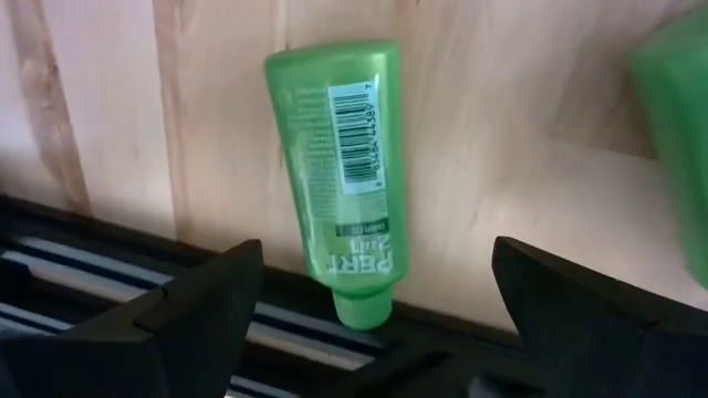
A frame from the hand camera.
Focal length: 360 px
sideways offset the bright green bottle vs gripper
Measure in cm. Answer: left by 1.5
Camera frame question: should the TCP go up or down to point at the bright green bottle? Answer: up
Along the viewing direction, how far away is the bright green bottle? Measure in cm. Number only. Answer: 10.3
